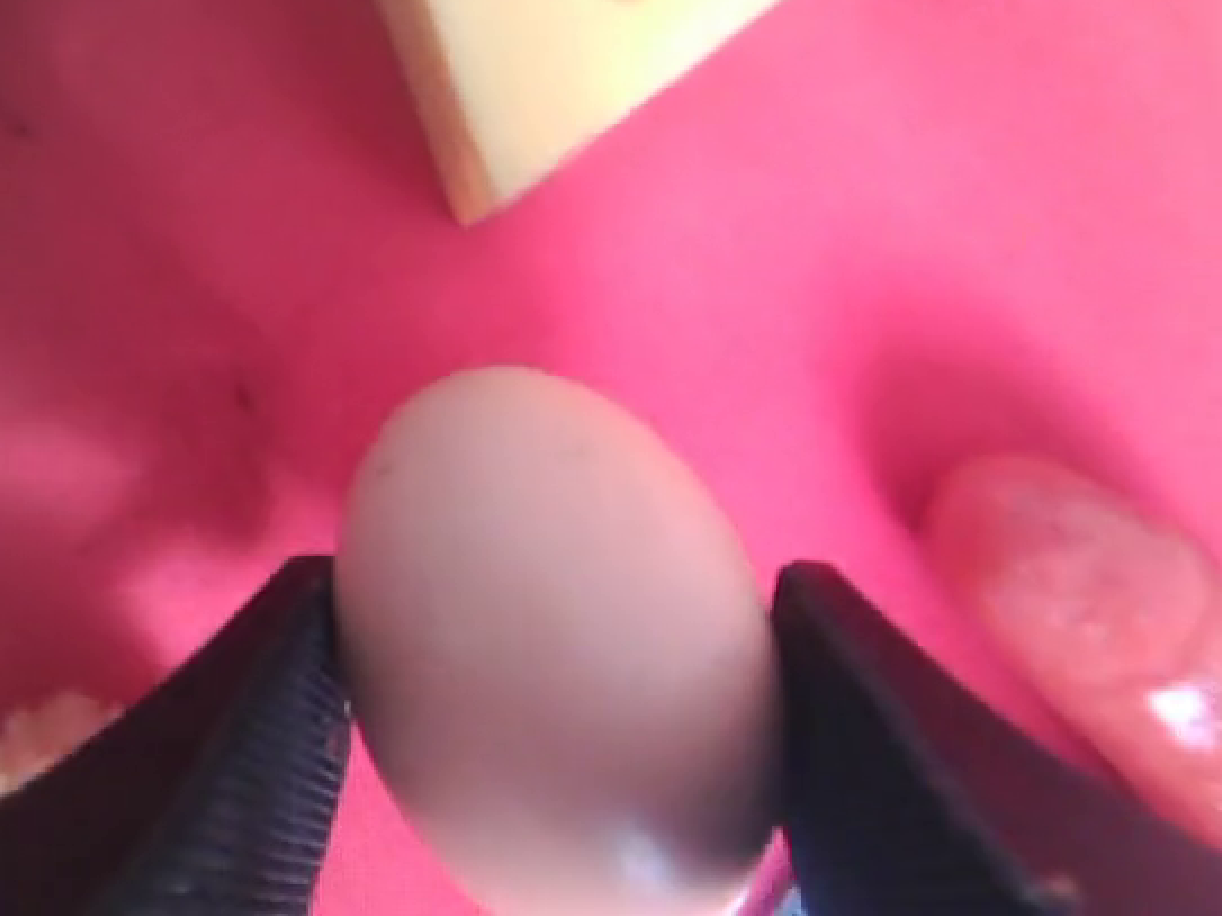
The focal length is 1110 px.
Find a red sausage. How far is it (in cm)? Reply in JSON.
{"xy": [1155, 658], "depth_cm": 13.3}
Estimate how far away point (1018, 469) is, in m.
0.142
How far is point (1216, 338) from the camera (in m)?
0.157
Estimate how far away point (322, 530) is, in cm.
13.6
